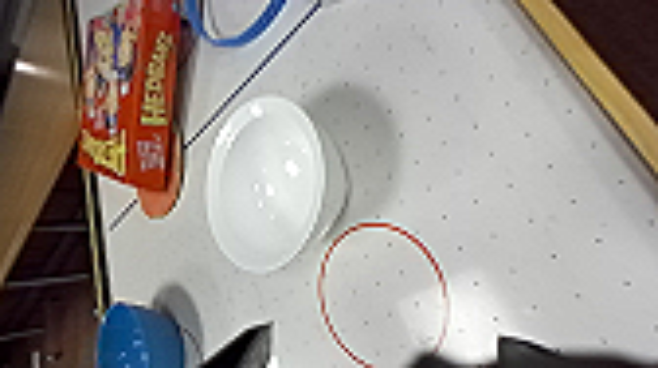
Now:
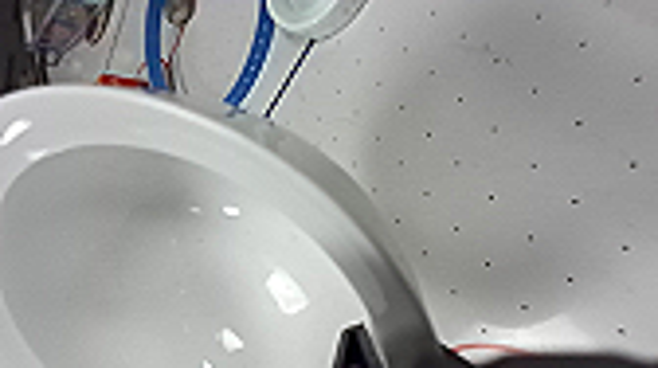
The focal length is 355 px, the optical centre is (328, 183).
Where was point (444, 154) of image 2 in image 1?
[384, 105]
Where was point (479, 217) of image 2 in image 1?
[394, 149]
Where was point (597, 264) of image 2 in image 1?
[446, 184]
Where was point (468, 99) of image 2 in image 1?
[406, 72]
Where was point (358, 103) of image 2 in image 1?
[340, 59]
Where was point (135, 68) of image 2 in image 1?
out of view
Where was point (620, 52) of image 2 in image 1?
[491, 62]
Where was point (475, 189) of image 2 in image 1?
[396, 132]
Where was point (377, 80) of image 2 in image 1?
[356, 45]
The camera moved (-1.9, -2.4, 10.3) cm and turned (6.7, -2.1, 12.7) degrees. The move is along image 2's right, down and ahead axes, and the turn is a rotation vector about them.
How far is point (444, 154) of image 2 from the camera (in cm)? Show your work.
Same point in image 1: (384, 105)
Lens distortion: small
Corrected for the turn = (384, 105) rotated by (-6.7, 2.1, -12.7) degrees = (382, 135)
Disparity in x = 382 - 444 = -62 px
Pixels from centre = 382 - 328 = 54 px
Depth = (focal length · move right - pixels from centre · move ahead) / disparity = (355 · (-1.9) - 54 · 10.3) / (-62) = (-674.5 - 556.2) / (-62) = -1230.7 / (-62) = 19.9 cm
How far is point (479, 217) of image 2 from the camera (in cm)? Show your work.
Same point in image 1: (394, 149)
Lens distortion: small
Corrected for the turn = (394, 149) rotated by (-6.7, 2.1, -12.7) degrees = (402, 175)
Disparity in x = 402 - 479 = -77 px
Pixels from centre = 402 - 328 = 74 px
Depth = (focal length · move right - pixels from centre · move ahead) / disparity = (355 · (-1.9) - 74 · 10.3) / (-77) = (-674.5 - 762.2) / (-77) = -1436.7 / (-77) = 18.7 cm
